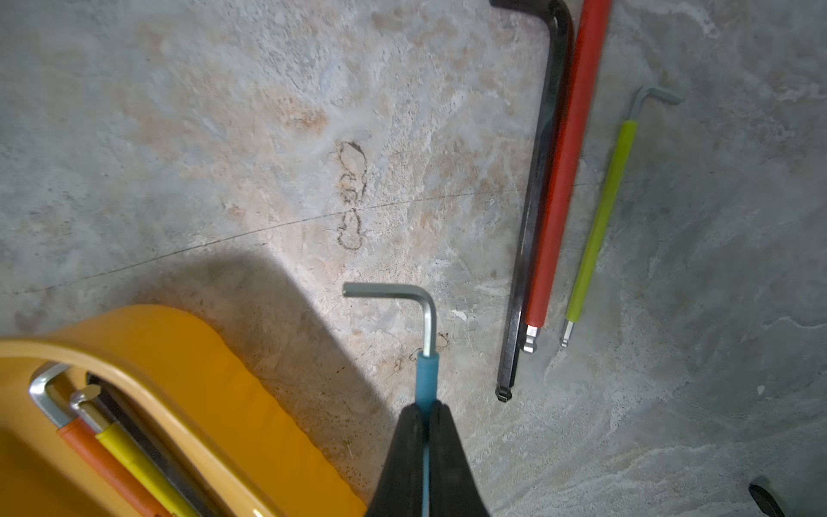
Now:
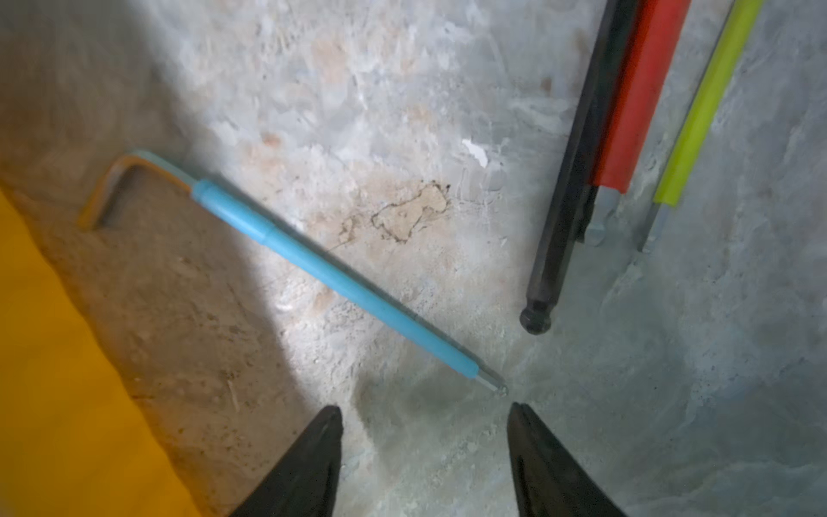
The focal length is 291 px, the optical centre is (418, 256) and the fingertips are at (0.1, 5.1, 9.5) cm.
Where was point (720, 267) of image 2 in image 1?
[617, 341]
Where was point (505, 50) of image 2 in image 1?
[468, 264]
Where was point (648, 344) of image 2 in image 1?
[578, 390]
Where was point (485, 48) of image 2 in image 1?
[458, 266]
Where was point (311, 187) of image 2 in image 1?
[378, 349]
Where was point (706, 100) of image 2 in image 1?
[586, 263]
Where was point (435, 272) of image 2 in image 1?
[445, 375]
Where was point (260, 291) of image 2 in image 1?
[358, 401]
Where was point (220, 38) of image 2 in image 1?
[329, 294]
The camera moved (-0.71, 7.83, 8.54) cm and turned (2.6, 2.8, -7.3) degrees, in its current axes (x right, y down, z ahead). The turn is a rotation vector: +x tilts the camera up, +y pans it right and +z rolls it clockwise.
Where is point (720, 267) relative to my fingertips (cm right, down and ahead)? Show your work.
Match in image 1: (617, 341)
Lens distortion: small
Without the rotation = (617, 341) rotated by (-2.6, -2.8, 7.3) degrees = (587, 376)
Shift in x = 587 − 720 = -133 px
Pixels from centre = 587 − 418 = 169 px
Depth = (focal length × move right − pixels from centre × move ahead) ÷ shift = (291 × (-0.71) − 169 × 8.54) ÷ (-133) = (-206.61 − 1443.26) ÷ (-133) = -1649.87 ÷ (-133) = 12.4 cm
Right of the camera = (x − centre x) × depth ÷ focal length = (720 − 418) × 12.4 ÷ 291 = 12.9 cm
Down from the camera = (y − centre y) × depth ÷ focal length = (267 − 256) × 12.4 ÷ 291 = 0.5 cm
From the fingertips = (right, down, depth) − fingertips = (12.9, 0.5, 12.4) − (0.1, 5.1, 9.5) = (12.8, -4.6, 2.9) cm
Would closing now pinch that exact spot? no
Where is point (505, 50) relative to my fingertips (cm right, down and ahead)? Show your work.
Match in image 1: (468, 264)
Lens distortion: small
Without the rotation = (468, 264) rotated by (-2.6, -2.8, 7.3) degrees = (451, 282)
Shift in y = 282 − 50 = 232 px
Pixels from centre = 282 − 256 = 26 px
Depth = (focal length × move down − pixels from centre × move ahead) ÷ shift = (291 × 7.83 − 26 × 8.54) ÷ 232 = (2278.53 − 222.04) ÷ 232 = 2056.49 ÷ 232 = 8.9 cm
Right of the camera ≈ 2.7 cm
Down from the camera ≈ -5.9 cm
From the fingertips = (right, down, depth) − fingertips = (2.7, -5.9, 8.9) − (0.1, 5.1, 9.5) = (2.6, -11.0, -0.6) cm
Would closing now pinch that exact spot? no
